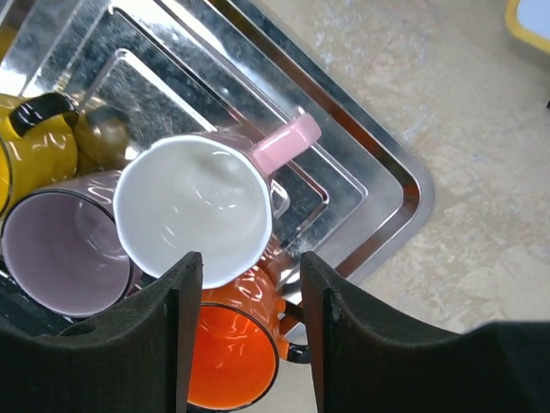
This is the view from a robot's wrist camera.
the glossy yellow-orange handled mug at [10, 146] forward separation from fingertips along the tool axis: 9.2 cm.
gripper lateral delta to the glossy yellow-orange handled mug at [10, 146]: Left: 14.6 cm.
